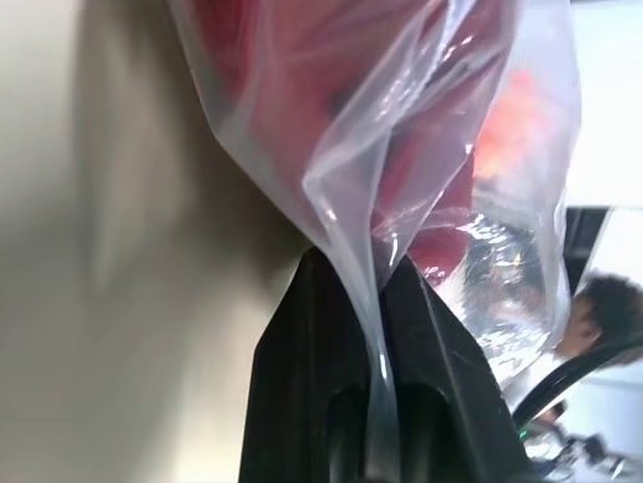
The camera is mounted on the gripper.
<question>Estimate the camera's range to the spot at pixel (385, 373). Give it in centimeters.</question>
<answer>Roughly 6.5 cm.</answer>
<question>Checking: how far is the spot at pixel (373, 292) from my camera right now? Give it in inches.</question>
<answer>Roughly 2.8 in.</answer>
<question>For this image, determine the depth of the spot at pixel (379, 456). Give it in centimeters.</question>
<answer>Roughly 6.8 cm.</answer>
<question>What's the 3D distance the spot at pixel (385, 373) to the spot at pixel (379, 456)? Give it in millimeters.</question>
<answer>Roughly 12 mm.</answer>
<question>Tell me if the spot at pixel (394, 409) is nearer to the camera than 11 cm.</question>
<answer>Yes.</answer>
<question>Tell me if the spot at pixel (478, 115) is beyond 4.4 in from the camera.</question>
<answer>No.</answer>
